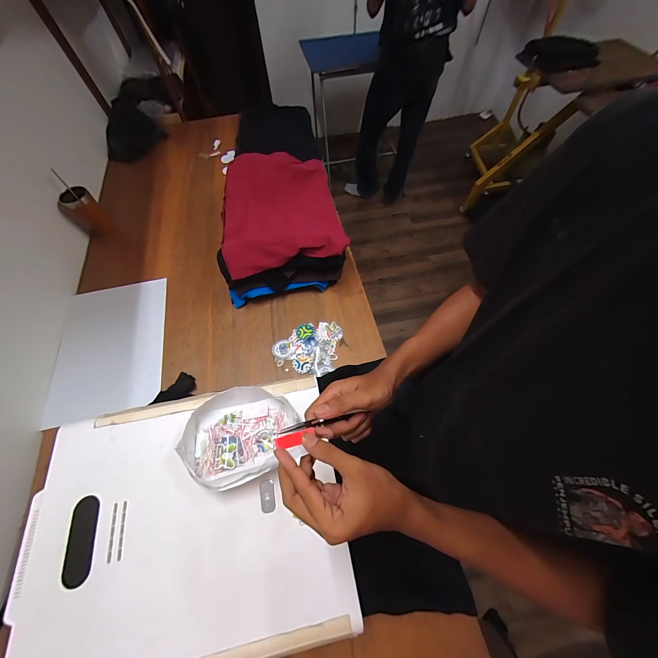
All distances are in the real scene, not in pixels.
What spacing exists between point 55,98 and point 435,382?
64.19 inches

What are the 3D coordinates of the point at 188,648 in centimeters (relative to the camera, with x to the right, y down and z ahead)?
(-19.9, 45.3, 39.5)

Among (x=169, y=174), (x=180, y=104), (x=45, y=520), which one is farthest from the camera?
(x=180, y=104)

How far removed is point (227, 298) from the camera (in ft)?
2.85

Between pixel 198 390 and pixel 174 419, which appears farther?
pixel 198 390

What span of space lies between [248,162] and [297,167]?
0.17 m

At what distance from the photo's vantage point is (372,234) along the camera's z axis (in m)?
2.05

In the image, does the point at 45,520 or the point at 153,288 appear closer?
the point at 45,520

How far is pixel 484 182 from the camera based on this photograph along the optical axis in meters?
2.01

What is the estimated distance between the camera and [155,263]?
918 mm

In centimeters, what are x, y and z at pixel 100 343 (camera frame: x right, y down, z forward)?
(-70.3, 4.4, 85.9)

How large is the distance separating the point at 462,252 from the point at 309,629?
2.08 metres

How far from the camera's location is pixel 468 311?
16.59 inches

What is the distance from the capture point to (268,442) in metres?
0.51

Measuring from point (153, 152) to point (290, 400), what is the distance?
130.8 centimetres

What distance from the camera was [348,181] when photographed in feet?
7.49

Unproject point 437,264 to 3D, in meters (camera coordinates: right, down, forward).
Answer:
(0.750, -0.447, 1.934)

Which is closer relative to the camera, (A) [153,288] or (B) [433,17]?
(A) [153,288]

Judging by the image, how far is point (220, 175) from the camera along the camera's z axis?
1.16m

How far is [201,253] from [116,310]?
31.6 centimetres

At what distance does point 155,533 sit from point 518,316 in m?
0.62

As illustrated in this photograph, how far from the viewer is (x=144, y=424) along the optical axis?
53.5 cm

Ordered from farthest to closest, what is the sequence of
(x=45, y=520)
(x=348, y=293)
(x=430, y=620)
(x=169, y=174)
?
(x=169, y=174) → (x=348, y=293) → (x=430, y=620) → (x=45, y=520)
